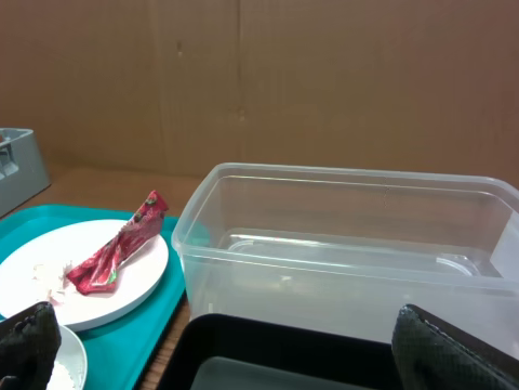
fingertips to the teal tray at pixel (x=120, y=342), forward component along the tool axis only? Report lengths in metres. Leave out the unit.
0.160
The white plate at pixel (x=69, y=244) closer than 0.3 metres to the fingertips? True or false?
false
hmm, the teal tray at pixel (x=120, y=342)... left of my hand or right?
left
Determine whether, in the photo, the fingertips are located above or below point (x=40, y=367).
above
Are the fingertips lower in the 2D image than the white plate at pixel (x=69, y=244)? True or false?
true
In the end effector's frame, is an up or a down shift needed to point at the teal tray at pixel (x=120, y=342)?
down
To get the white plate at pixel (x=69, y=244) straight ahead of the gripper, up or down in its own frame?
down
